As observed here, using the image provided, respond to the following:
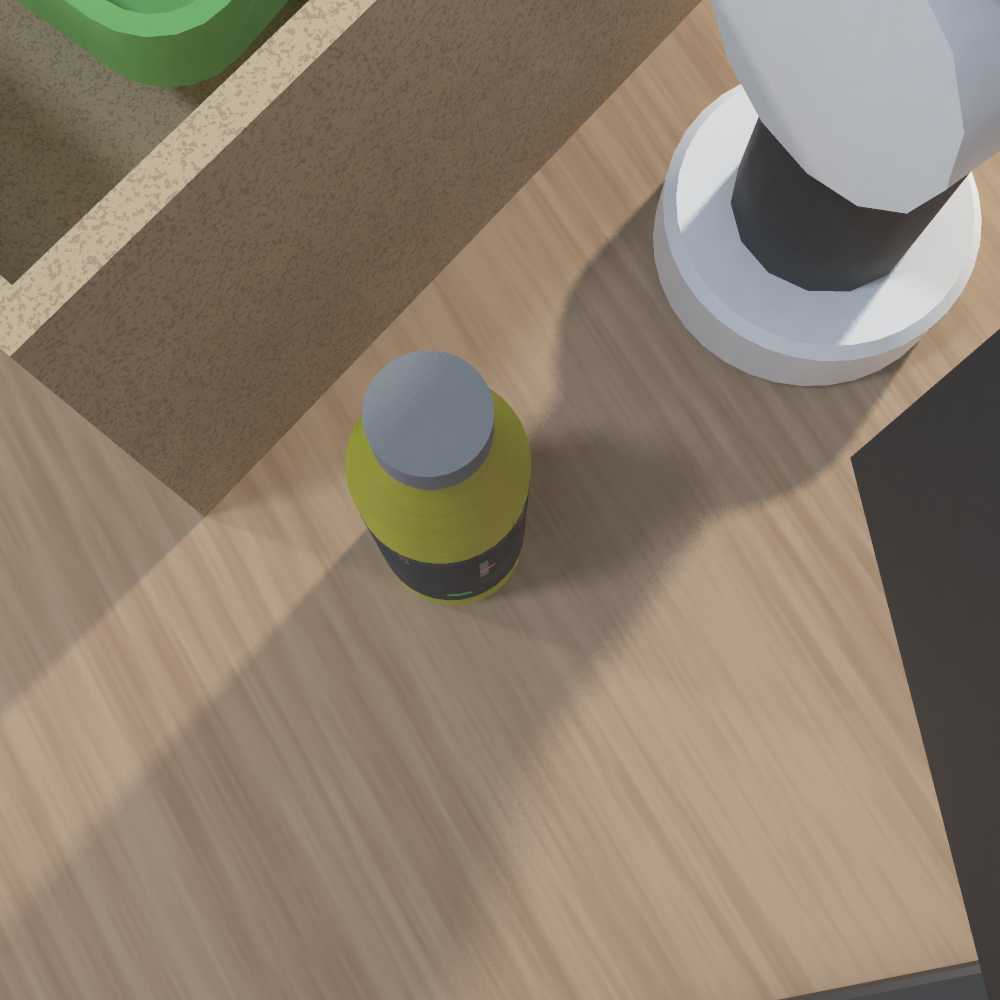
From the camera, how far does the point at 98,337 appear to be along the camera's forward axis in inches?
10.79

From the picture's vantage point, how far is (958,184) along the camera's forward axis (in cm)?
33.6

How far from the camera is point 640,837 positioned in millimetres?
393

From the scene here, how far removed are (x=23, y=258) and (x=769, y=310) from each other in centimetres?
27.0

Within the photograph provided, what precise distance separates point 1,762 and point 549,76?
293mm

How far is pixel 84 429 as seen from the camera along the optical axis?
424 mm

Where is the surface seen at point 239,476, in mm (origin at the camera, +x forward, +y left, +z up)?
(416, 92, 8)

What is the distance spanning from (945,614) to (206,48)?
28.0cm

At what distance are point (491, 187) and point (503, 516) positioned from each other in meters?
0.160

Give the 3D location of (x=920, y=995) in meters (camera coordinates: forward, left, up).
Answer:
(0.373, -0.133, -0.157)

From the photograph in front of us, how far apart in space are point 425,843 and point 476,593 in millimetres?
85

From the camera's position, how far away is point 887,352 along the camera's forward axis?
0.399 metres

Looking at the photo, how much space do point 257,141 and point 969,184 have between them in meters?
0.257

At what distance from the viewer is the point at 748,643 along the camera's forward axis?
407 millimetres

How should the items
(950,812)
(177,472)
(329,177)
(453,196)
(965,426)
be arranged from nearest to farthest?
(965,426) → (950,812) → (329,177) → (177,472) → (453,196)

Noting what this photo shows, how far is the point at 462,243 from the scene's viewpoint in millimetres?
434

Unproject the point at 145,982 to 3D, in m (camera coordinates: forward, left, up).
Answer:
(0.383, 0.115, -0.157)

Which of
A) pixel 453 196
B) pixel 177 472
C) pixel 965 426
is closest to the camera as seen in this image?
pixel 965 426

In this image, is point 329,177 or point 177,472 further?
point 177,472

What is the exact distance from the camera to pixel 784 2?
10.76 inches

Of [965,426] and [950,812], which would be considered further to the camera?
[950,812]

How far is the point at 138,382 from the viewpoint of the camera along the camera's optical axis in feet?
1.003

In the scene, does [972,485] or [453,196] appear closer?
[972,485]
